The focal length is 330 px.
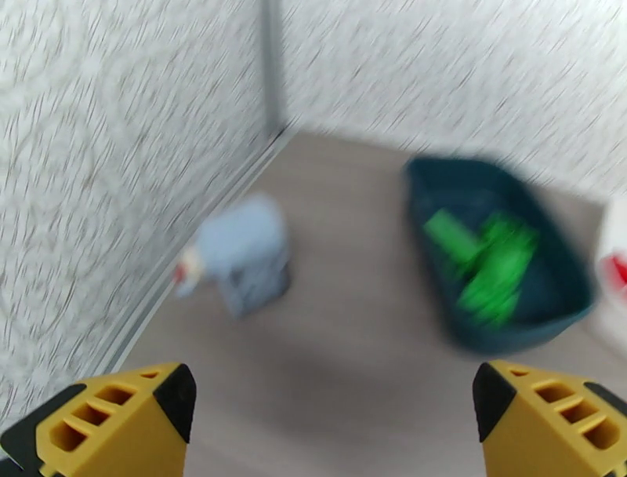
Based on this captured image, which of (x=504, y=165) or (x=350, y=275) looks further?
(x=504, y=165)

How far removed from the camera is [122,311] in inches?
12.89

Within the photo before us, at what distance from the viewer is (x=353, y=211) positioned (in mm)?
387

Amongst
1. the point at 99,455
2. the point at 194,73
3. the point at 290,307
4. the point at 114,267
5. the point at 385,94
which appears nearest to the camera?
the point at 99,455

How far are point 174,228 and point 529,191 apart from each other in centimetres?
44.5

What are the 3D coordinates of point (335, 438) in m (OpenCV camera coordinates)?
(0.009, 0.151, 0.204)

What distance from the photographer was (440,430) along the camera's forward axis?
0.671ft

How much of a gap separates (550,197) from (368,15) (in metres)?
0.399

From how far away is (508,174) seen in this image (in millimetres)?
360

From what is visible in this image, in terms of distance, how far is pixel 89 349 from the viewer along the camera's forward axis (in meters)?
0.279

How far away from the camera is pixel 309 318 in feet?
0.926

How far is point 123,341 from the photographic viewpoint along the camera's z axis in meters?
0.268

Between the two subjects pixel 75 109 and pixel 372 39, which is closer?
pixel 75 109

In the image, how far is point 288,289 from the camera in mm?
304

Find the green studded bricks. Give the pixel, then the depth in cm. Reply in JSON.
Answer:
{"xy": [487, 259], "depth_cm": 28.2}

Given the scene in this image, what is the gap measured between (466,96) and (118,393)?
545 millimetres

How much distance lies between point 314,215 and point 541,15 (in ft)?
1.509

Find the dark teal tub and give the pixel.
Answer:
(549, 318)

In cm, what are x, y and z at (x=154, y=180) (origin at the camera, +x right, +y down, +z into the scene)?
(-19.8, -6.0, 34.8)
